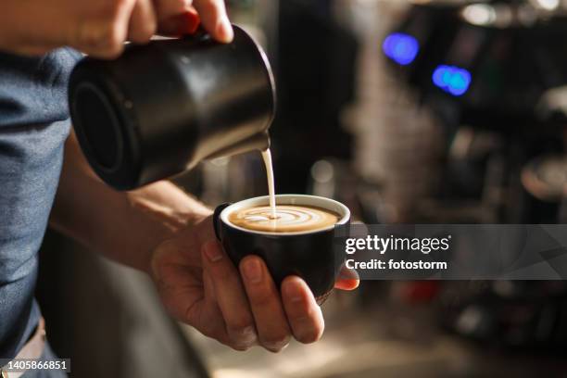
**What is the true 3D distance from the spot at (x=238, y=58) to the black espresso cup seen at (x=287, y=245)? Give it in cm. No need to be exact. Reply in plain English.**
12 cm or so.

**how far apart the spot at (x=101, y=148) and the black milk pitcher seen at (x=170, y=106)
Give it in cm. No need to be exact. Reply in plain English.**
About 5 cm.

**How far is it from the spot at (x=3, y=198) over to the spot at (x=144, y=63)? Give it in cm. No need to be exact. Reply in plain English.**
Roughly 15 cm in a straight line.

**From this vantage point, how far off is the black espresso cup? Give it in cm. No need to be exact. Reply in plain English.**
That's 69 cm.

**How far back from the lens is the black milk pitcher seen at (x=170, y=106)? Give it in cm. No need to be exact. Reply in plain English.**
Close to 63 cm.

